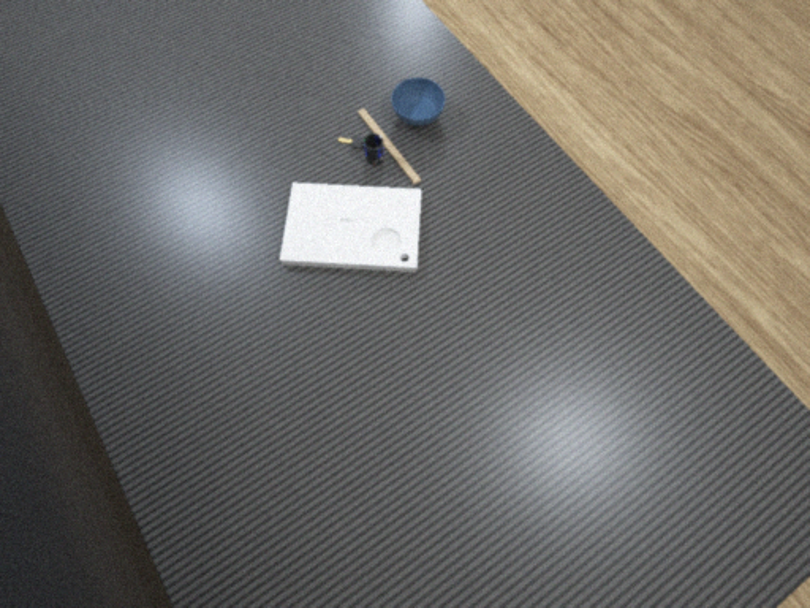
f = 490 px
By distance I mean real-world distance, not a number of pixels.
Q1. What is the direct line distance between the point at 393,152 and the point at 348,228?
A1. about 16.8 cm

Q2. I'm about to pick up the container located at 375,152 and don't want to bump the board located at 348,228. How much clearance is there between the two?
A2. about 5.3 cm

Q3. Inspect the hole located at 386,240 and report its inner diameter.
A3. about 4.6 cm

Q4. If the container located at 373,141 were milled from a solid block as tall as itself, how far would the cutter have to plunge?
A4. about 4.0 cm

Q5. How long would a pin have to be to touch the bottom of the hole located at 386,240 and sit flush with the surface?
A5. about 0.8 cm

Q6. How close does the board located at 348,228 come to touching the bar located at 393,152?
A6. about 2.0 cm

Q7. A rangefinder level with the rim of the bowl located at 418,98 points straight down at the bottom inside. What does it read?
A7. about 3.4 cm

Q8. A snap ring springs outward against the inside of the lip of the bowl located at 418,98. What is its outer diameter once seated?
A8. about 8.8 cm

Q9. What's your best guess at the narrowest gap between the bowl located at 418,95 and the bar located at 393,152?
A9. about 3.6 cm

